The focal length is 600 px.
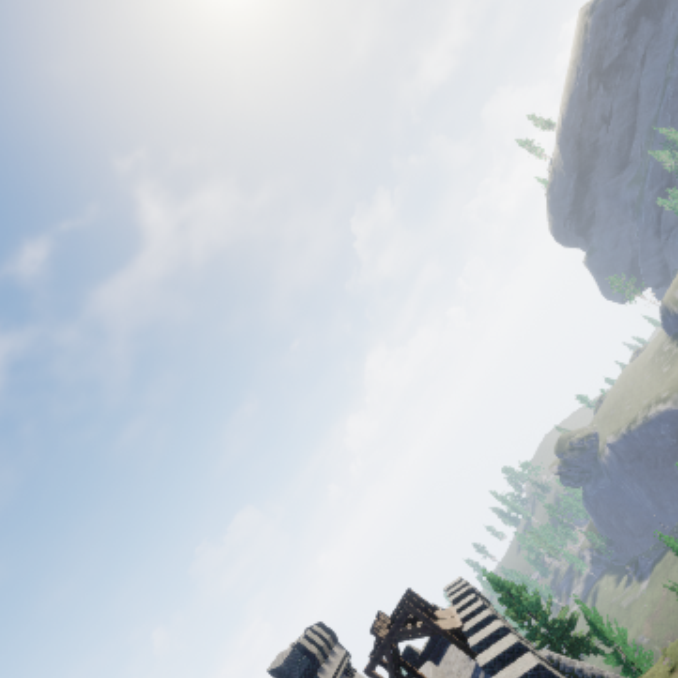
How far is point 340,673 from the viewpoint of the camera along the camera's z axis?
3674 cm

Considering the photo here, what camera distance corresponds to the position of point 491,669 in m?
16.7

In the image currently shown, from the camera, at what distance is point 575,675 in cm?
3356

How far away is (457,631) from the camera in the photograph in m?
25.7

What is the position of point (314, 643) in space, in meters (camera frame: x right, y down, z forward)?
(-1.35, 18.86, 37.22)

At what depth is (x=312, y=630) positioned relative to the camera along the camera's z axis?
39.8 meters

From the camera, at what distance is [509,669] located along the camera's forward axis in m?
14.9

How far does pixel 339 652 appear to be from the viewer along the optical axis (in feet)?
133

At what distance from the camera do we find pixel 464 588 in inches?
1269

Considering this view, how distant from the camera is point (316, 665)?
113 feet
